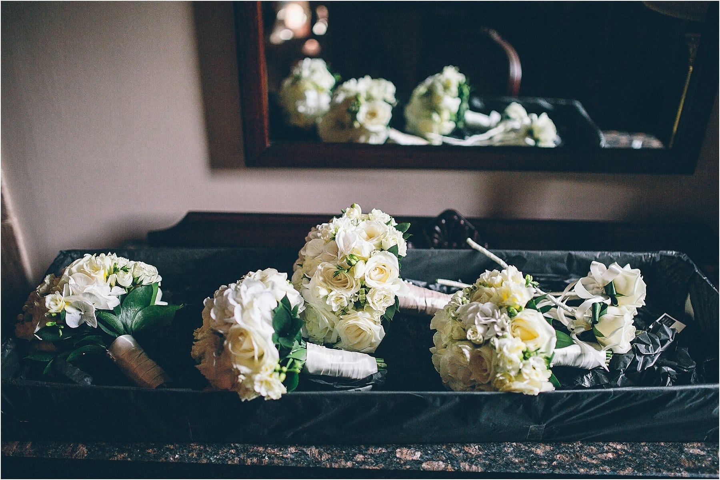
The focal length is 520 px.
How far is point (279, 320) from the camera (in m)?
0.711
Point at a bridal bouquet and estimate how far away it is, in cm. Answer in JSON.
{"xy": [265, 340], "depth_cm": 67.6}
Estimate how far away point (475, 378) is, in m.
0.729
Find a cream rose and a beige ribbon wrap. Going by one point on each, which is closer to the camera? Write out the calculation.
Cream rose: pixel (250, 349), depth ≈ 68.2 cm
Beige ribbon wrap: pixel (339, 363), depth ≈ 78.6 cm
Depths: 68.2 < 78.6
Closer to the camera: cream rose
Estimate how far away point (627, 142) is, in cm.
115.0
